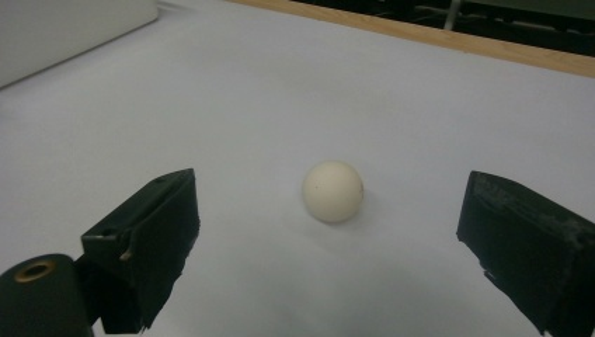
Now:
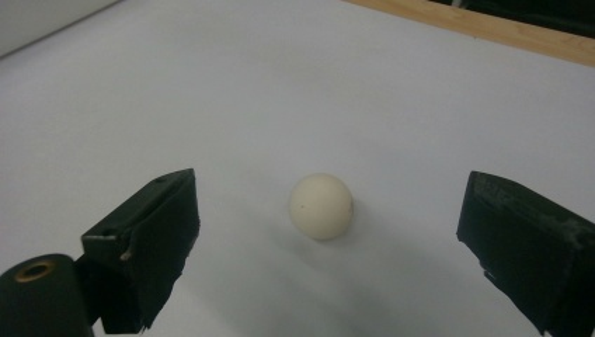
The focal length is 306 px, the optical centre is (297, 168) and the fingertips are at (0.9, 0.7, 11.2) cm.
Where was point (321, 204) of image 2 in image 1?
[334, 185]
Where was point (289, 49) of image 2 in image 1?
[295, 65]
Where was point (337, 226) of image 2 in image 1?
[350, 207]
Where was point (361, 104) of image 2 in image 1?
[364, 110]
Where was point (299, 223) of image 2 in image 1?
[312, 206]
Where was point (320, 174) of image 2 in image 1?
[333, 161]
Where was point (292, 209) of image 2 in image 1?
[306, 192]
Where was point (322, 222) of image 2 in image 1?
[335, 202]
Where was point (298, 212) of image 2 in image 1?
[312, 193]
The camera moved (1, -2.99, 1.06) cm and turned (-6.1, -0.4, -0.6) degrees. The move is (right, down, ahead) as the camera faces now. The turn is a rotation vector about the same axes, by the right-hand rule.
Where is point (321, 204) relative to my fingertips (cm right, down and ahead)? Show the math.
In image 1: (334, 185)
Lens distortion: small
With the camera's turn undone = (334, 185) rotated by (6.1, 0.4, 0.6) degrees = (336, 153)
Disparity in y = 153 - 204 = -51 px
Pixels from centre = 153 - 168 = -15 px
Depth = (focal length × move down - pixels from centre × move ahead) / disparity = (306 × (-2.99) - (-15) × 1.06) / (-51) = (-914.94 - (-15.9)) / (-51) = -899.04 / (-51) = 17.6 cm
Right of the camera = (x - centre x) × depth / focal length = (321 - 297) × 17.6 / 306 = 1.4 cm
Down from the camera = (y - centre y) × depth / focal length = (204 - 168) × 17.6 / 306 = 2.1 cm
Offset = (right, down, depth) - fingertips = (1.4, 2.1, 17.6) - (0.9, 0.7, 11.2) = (0.5, 1.4, 6.4) cm
Between the fingers? no
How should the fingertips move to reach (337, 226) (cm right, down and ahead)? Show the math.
In image 1: (350, 207)
Lens distortion: small
With the camera's turn undone = (350, 207) rotated by (6.1, 0.4, 0.6) degrees = (352, 175)
Disparity in y = 175 - 226 = -51 px
Pixels from centre = 175 - 168 = 7 px
Depth = (focal length × move down - pixels from centre × move ahead) / disparity = (306 × (-2.99) - 7 × 1.06) / (-51) = (-914.94 - 7.42) / (-51) = -922.36 / (-51) = 18.1 cm
Right of the camera = (x - centre x) × depth / focal length = (337 - 297) × 18.1 / 306 = 2.4 cm
Down from the camera = (y - centre y) × depth / focal length = (226 - 168) × 18.1 / 306 = 3.4 cm
Offset = (right, down, depth) - fingertips = (2.4, 3.4, 18.1) - (0.9, 0.7, 11.2) = (1.5, 2.7, 6.9) cm
Between the fingers? no
